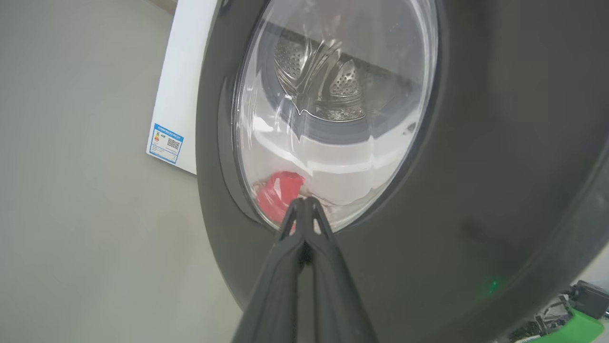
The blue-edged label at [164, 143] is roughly 7 cm across.
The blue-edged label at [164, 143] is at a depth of 57 cm.
